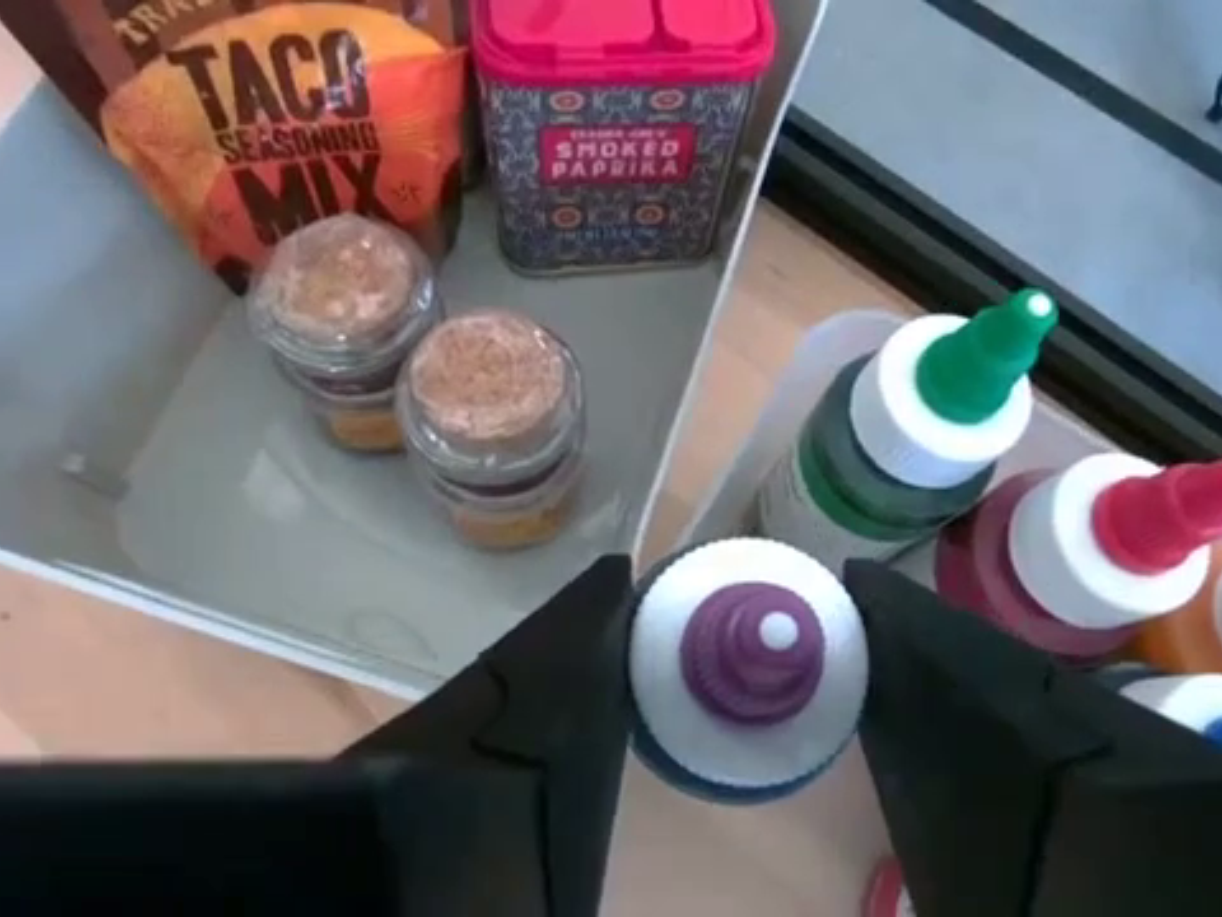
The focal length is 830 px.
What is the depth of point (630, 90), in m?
0.180
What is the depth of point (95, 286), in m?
0.180
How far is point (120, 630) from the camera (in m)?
0.199
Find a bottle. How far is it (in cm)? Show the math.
Pixel: (1075, 556)
Endpoints: (1062, 472), (1160, 612)
Apparent size = √((1160 - 1062)² + (612 - 472)²) = 171 px
Physical size ≈ 2.6 cm
Depth = focal length × physical size / apparent size = 830 × 2.6 / 171 = 12.6 cm
